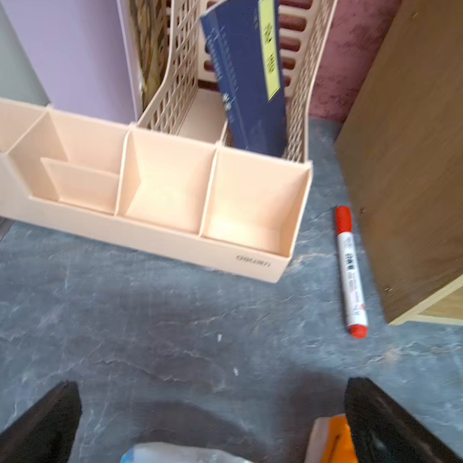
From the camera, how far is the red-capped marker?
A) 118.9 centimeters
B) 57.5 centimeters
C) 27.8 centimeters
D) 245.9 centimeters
C)
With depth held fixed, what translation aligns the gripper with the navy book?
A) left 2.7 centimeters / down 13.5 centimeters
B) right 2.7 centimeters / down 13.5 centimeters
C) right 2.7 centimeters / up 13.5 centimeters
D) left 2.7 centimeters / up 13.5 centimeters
C)
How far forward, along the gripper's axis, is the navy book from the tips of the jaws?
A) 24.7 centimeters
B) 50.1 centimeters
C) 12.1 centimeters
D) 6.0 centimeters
A)
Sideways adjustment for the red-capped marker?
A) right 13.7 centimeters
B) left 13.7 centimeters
A)
